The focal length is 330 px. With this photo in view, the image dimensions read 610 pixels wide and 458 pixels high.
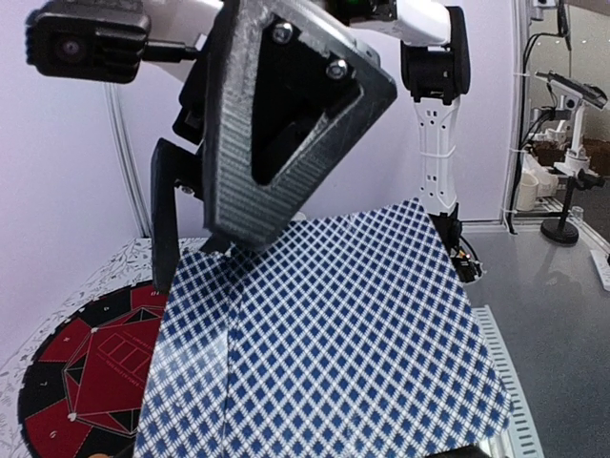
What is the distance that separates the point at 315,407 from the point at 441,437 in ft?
0.095

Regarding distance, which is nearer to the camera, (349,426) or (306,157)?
(349,426)

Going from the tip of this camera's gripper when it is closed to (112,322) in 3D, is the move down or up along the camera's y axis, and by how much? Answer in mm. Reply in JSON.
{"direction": "down", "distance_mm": 136}

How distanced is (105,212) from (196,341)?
856 millimetres

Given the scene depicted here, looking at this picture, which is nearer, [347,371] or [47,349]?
[347,371]

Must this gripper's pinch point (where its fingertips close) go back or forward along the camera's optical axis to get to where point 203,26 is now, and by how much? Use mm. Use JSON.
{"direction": "forward", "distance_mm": 31}

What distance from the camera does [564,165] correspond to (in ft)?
3.285

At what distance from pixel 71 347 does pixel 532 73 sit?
1.115m

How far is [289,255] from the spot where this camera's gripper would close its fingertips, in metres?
0.043

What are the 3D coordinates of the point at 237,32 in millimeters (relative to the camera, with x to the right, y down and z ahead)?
(-17, -51, 75)

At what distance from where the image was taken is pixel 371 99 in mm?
96

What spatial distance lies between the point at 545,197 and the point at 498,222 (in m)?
0.321

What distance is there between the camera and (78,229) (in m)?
0.665

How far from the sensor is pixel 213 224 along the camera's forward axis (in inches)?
2.73

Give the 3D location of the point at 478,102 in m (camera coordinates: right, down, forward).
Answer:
(0.404, -0.278, 0.633)

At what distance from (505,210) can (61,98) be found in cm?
112.4

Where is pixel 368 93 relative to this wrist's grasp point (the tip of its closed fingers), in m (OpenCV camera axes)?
(0.020, -0.093, 0.001)

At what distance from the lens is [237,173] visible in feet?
0.241

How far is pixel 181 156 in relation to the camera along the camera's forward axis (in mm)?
153

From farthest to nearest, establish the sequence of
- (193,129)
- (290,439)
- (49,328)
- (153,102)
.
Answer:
(153,102) > (49,328) > (193,129) > (290,439)

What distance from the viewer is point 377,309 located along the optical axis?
0.079m

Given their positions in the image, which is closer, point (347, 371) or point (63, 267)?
point (347, 371)

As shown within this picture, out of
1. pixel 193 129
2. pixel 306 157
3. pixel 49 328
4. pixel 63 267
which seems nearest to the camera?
pixel 306 157

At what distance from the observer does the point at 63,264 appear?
2.006 feet

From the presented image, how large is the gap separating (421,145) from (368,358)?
0.454 meters

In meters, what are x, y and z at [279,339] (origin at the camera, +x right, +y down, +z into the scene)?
(-0.005, 0.027, 0.075)

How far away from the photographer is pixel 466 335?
6.7 cm
